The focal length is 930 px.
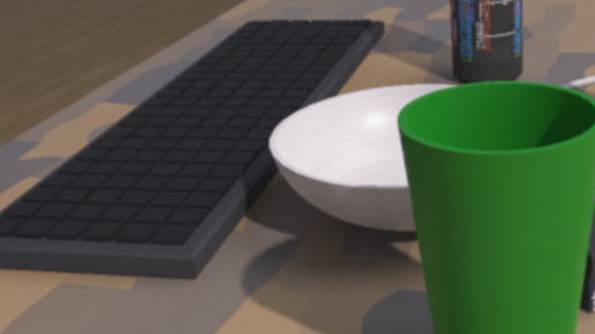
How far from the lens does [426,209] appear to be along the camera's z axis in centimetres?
32.0

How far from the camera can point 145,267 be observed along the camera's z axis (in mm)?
464

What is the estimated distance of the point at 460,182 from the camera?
0.302m

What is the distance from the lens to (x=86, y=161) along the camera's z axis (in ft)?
1.881

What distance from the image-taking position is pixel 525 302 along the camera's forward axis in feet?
1.046

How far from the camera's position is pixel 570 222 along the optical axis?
309 mm

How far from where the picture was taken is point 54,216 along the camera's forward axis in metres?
0.504

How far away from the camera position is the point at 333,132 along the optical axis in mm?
553

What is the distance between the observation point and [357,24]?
0.812 m
